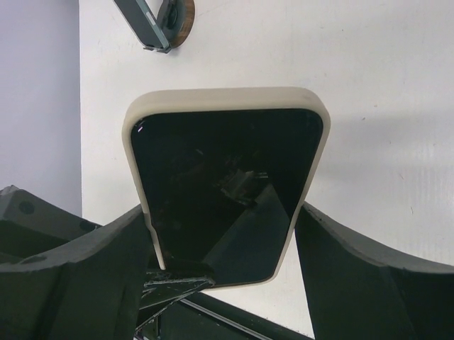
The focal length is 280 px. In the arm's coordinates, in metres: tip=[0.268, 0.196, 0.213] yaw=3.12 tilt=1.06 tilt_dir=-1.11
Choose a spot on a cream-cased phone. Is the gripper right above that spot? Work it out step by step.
Cream-cased phone: pixel (227, 191)
Going straight down, the gripper lands at: (225, 206)
Offset right in the image ≈ 0.019 m
Offset up in the image ≈ 0.009 m
Image right, in the arm's axes = (cos(yaw), sin(yaw)) = (cos(3.12), sin(3.12)) = (-1.000, 0.022)
Image up, in the arm's axes = (-sin(yaw), cos(yaw)) = (-0.022, -1.000)
Move = offset right · image right + offset up · image up = 0.019 · (-1.000, 0.022) + 0.009 · (-0.022, -1.000) = (-0.019, -0.009) m
Goal = tip + move = (0.268, 0.196) + (-0.019, -0.009) = (0.249, 0.187) m
Distance to move = √((-0.019)² + (-0.009)²) = 0.021 m
Lined up (within 0.02 m)? 0.021 ≥ 0.02, so no
